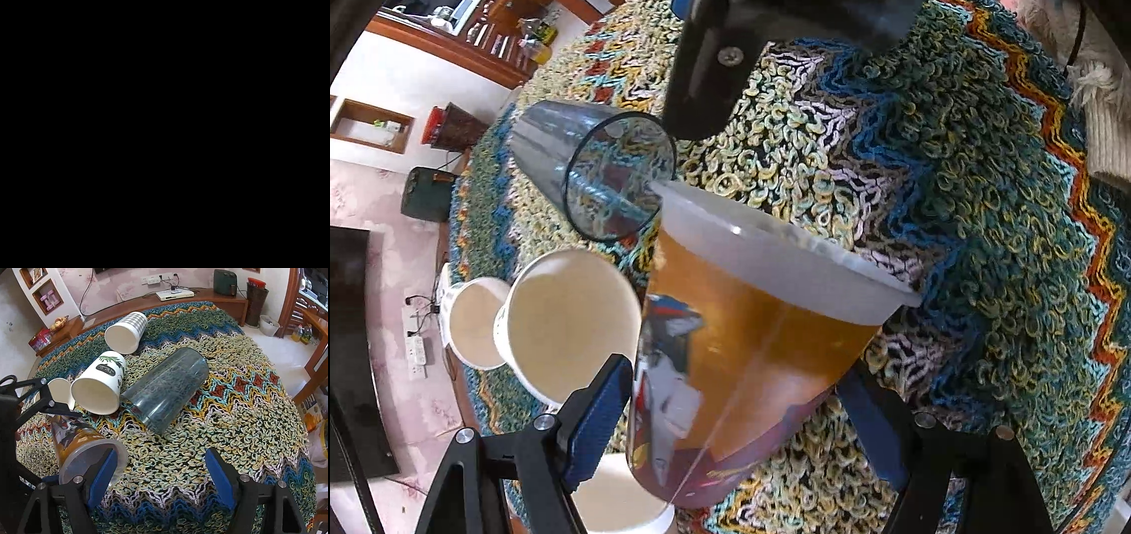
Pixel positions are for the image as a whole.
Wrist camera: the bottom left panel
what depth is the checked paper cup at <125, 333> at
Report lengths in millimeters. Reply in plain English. From the viewpoint of this photo, the checked paper cup at <125, 333> is 232 millimeters away.
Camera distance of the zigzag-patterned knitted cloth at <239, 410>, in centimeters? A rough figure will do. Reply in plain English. In this image, the depth of the zigzag-patterned knitted cloth at <239, 410> is roughly 18 centimeters.
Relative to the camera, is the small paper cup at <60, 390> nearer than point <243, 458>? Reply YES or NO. NO.
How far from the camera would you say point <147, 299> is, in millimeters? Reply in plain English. From the viewpoint of this photo, point <147, 299> is 1153 millimeters away.
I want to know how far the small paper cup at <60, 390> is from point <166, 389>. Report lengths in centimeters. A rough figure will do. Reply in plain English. A string stretched from the small paper cup at <60, 390> to point <166, 389> would measure 20 centimeters.
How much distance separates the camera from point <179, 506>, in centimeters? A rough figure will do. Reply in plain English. The distance from the camera to point <179, 506> is 14 centimeters.
